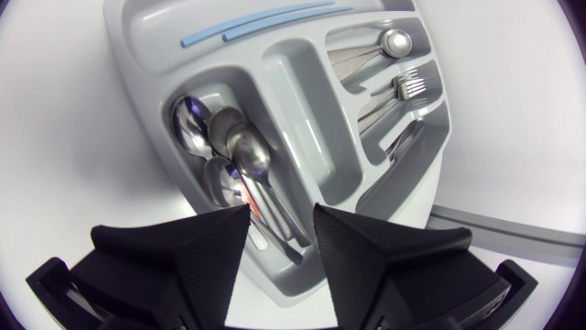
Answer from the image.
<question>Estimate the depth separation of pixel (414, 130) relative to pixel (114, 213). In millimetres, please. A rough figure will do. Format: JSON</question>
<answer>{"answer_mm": 162}</answer>
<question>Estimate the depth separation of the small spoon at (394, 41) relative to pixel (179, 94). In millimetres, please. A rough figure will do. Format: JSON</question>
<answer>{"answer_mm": 114}</answer>
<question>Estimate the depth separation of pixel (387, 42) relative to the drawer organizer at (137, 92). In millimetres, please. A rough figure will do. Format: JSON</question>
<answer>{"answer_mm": 134}</answer>
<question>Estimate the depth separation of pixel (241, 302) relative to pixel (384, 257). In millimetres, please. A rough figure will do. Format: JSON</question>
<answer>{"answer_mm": 113}</answer>
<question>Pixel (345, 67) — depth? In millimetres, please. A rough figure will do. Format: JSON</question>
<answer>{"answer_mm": 199}</answer>
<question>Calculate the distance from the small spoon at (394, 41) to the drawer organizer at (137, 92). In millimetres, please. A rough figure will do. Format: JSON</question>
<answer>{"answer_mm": 290}</answer>
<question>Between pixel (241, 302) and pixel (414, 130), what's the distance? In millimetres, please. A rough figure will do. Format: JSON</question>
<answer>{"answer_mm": 315}</answer>
